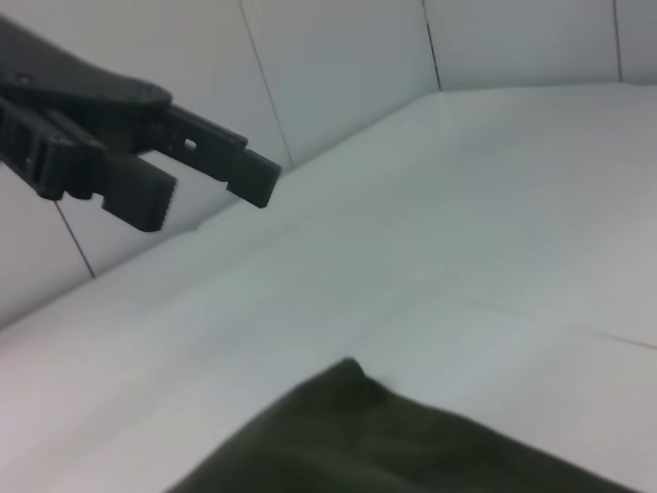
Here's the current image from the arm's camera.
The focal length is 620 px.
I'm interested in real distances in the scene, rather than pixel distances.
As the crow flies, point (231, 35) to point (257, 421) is 27.0 in.
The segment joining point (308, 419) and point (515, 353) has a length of 6.5 in.
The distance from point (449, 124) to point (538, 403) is 27.8 in.
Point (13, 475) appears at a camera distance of 20.9 in.
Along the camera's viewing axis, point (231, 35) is 38.4 in out.
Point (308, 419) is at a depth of 18.6 in.
